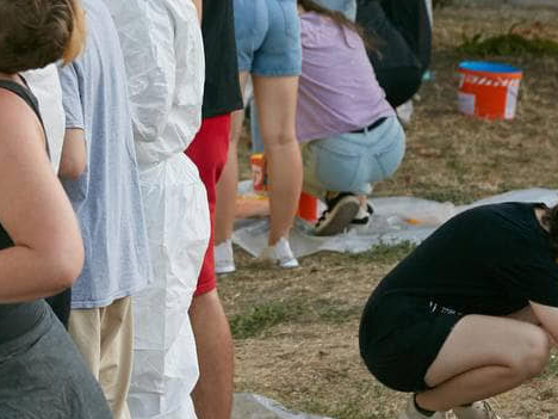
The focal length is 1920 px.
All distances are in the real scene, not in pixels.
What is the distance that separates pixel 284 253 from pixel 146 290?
3462 mm

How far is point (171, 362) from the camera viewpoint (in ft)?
15.5

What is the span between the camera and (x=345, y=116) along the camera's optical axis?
26.6ft

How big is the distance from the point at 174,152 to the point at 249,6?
2.55 meters

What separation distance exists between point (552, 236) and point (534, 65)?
24.2 ft

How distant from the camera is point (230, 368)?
5.25m

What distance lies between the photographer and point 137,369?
15.5ft

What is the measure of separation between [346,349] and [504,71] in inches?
170

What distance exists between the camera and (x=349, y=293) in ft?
25.2

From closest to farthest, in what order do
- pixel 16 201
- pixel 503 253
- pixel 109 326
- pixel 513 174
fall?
pixel 16 201 → pixel 109 326 → pixel 503 253 → pixel 513 174

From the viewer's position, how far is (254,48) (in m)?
7.29

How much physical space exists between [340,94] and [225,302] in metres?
1.07

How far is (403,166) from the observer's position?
988cm

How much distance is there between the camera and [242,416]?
20.5 feet

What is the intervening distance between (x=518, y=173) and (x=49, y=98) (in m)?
6.15

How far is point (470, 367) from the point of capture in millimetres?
5680

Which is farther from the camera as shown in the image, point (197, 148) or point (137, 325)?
point (197, 148)

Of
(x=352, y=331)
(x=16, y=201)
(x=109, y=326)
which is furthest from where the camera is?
(x=352, y=331)

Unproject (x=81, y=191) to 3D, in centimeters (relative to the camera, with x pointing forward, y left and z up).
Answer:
(412, 42, 4)

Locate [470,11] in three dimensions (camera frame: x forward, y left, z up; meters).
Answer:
(15.74, -1.57, 1.62)

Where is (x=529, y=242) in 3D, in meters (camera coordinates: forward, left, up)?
(5.50, -0.72, -0.09)

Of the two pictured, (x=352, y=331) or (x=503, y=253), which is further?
(x=352, y=331)

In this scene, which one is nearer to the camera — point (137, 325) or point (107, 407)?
point (107, 407)
